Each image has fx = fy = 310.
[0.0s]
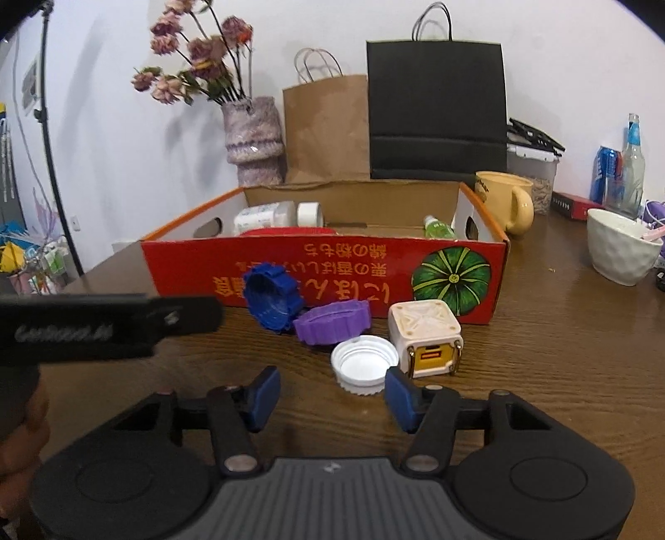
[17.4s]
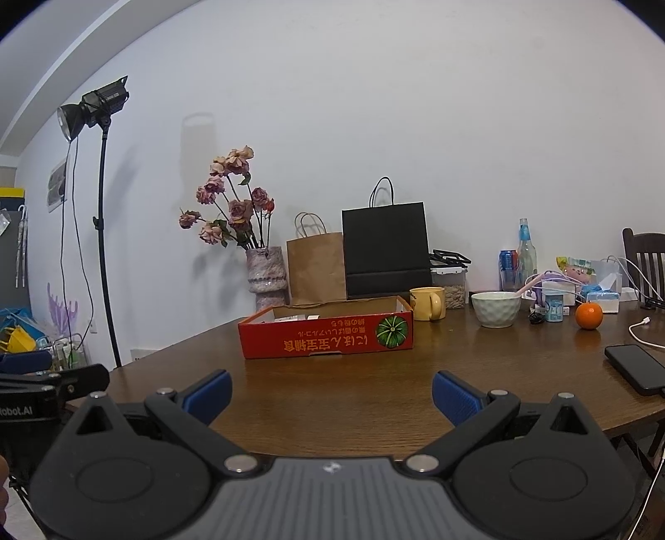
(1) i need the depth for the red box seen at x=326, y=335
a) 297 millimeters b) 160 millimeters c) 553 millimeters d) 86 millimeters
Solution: c
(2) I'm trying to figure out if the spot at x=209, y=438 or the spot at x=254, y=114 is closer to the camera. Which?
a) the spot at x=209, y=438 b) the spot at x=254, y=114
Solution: a
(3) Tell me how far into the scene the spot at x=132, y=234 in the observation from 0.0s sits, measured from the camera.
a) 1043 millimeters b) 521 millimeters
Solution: a
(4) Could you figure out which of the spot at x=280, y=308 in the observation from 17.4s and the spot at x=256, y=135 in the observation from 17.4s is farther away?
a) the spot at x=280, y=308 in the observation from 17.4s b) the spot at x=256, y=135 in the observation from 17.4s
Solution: b
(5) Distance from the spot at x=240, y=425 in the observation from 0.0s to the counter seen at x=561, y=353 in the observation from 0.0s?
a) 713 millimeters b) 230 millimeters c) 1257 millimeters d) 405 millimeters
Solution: b
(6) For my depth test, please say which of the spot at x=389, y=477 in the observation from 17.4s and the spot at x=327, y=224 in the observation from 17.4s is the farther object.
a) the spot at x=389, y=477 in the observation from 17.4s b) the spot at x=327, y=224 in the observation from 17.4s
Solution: b
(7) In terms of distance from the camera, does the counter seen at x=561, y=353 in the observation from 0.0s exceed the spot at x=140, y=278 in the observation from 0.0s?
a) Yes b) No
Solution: b
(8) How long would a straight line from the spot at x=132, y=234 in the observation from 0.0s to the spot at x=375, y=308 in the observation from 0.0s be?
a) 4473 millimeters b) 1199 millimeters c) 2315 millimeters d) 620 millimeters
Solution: b
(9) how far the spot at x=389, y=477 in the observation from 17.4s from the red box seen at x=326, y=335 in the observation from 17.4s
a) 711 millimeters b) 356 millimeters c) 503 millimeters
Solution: c
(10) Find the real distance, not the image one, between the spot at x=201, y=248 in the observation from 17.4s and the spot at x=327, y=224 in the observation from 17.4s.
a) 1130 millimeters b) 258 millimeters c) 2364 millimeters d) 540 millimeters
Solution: d
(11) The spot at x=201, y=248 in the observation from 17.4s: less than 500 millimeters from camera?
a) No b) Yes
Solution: a
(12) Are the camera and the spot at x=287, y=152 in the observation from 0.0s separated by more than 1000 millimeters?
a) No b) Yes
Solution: a
